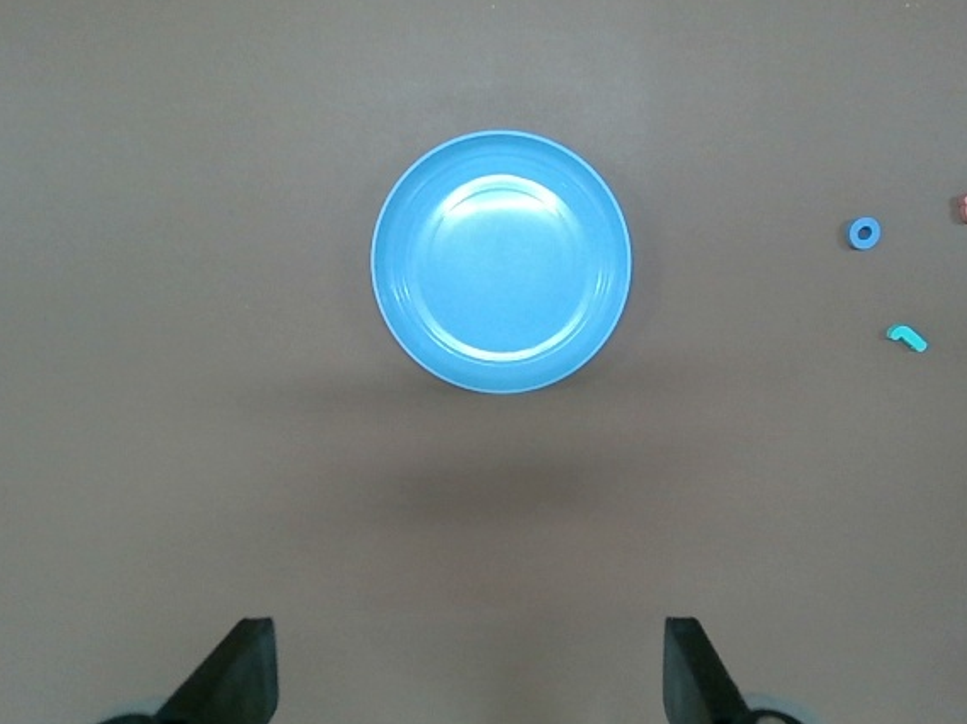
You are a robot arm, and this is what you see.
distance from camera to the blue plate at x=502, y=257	52 centimeters.
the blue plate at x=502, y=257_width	20 centimeters.
